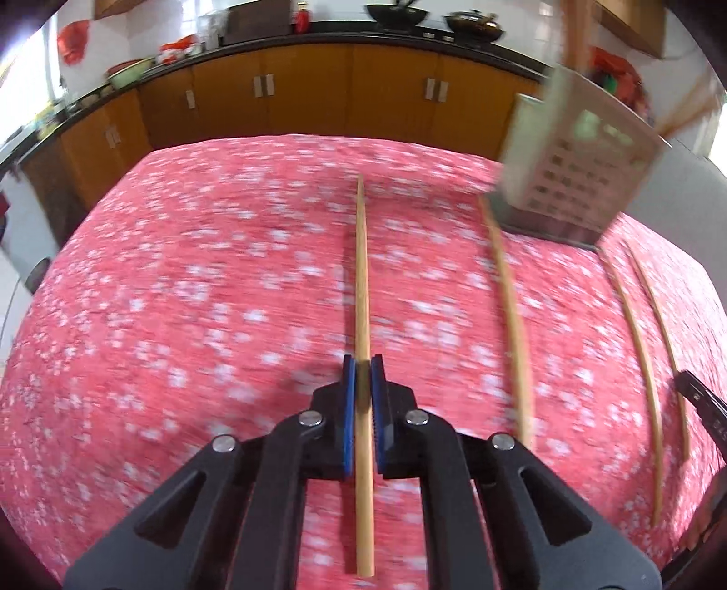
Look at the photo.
The point at <170, 353> lies at roughly 127 mm from the camera.
From where the picture was taken, the point at <216, 116> is about 1048 mm away.
Going straight from the point at <170, 353> to the point at <228, 303> covers 46 mm.
Of the point at <513, 152> and the point at <228, 303>, the lower depth value goes to the point at <228, 303>.
